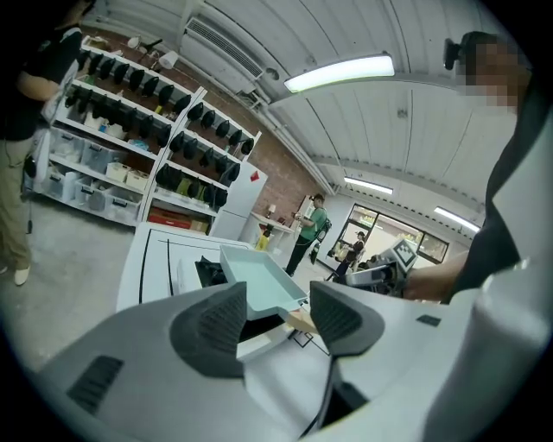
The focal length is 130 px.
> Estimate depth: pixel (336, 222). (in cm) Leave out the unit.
448.3
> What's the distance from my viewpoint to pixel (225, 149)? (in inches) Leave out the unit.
77.7
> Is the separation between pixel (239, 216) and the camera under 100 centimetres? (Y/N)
N
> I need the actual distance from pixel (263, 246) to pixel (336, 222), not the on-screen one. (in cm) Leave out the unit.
444.8
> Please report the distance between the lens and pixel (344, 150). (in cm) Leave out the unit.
257.7
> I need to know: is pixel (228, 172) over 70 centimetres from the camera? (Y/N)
Y
